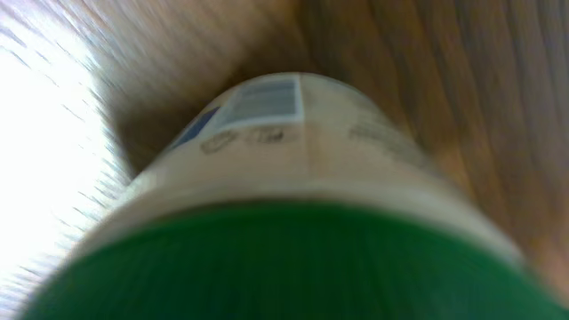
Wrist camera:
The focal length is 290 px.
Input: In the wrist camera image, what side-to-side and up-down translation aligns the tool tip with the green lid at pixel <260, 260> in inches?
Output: 0.1 inches to the left, 1.3 inches up.
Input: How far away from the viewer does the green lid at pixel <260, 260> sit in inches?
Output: Approx. 2.0 inches.
